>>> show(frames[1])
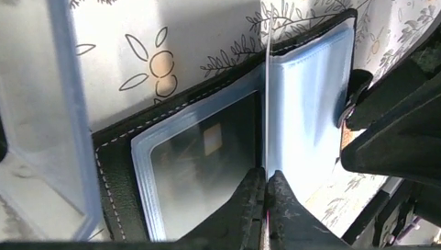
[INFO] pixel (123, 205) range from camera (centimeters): 13.1
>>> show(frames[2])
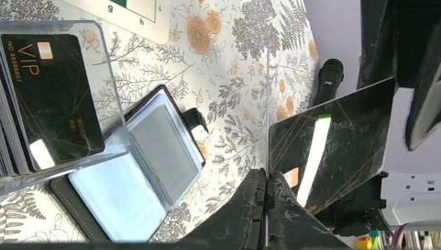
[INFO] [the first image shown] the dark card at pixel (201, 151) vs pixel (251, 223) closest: pixel (251, 223)
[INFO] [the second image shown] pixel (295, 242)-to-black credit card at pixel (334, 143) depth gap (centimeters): 8.9
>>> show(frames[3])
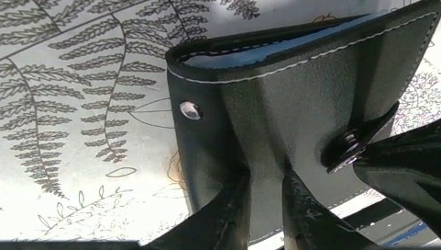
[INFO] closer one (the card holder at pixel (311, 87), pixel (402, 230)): card holder at pixel (311, 87)
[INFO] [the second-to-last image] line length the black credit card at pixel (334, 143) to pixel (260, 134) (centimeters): 40.1
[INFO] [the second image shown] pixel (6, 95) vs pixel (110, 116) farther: pixel (110, 116)
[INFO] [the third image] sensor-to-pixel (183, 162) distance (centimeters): 13.6
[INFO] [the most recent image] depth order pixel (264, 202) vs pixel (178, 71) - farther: pixel (264, 202)
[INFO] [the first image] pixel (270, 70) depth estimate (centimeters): 16.6
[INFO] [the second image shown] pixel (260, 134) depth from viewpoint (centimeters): 56.9
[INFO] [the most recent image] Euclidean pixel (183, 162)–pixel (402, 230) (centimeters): 24.9
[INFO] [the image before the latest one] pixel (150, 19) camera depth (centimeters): 41.4
